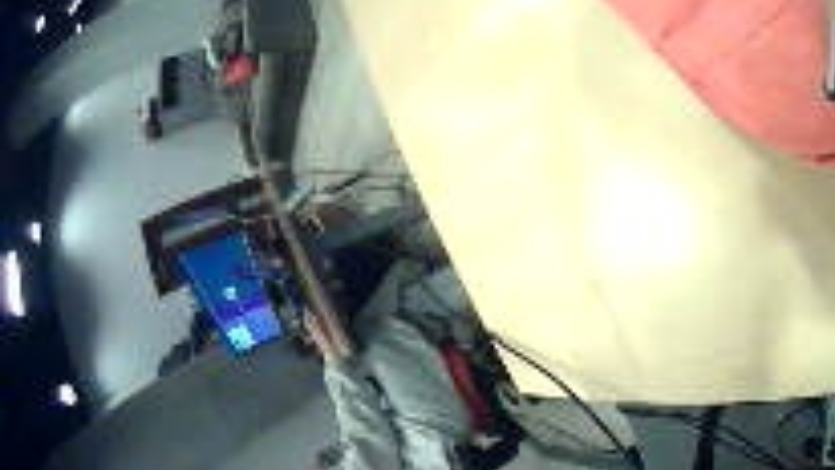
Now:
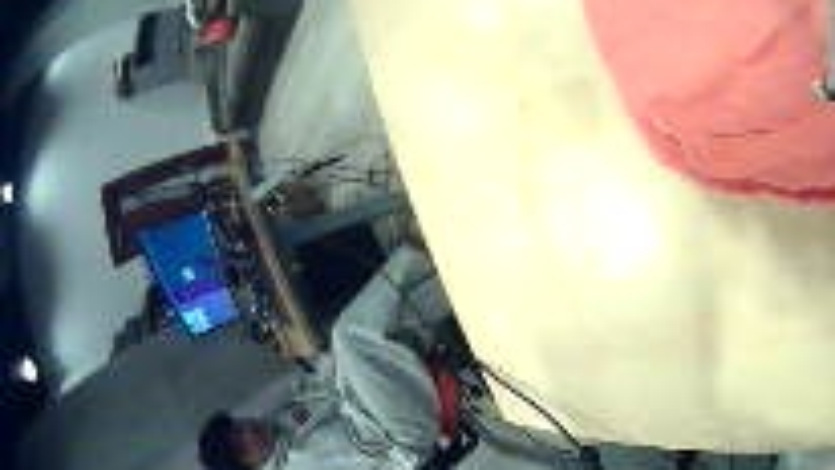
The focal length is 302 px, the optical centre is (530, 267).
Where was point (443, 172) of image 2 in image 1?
[434, 135]
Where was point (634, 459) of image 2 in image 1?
[674, 449]
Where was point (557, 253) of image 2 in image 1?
[538, 185]
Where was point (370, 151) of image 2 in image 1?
[398, 167]
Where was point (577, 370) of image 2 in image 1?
[579, 317]
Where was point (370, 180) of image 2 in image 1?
[399, 192]
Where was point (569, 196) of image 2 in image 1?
[539, 123]
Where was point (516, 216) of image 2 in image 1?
[498, 158]
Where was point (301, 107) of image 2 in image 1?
[330, 136]
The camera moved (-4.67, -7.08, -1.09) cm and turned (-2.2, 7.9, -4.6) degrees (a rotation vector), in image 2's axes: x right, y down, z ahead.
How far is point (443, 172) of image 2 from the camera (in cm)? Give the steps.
Same point in image 1: (434, 135)
Lens distortion: too large to triangulate
Estimated depth: about 30.7 cm
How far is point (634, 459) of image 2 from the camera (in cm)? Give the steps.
Same point in image 1: (674, 449)
Lens distortion: too large to triangulate
Estimated depth: about 55.3 cm
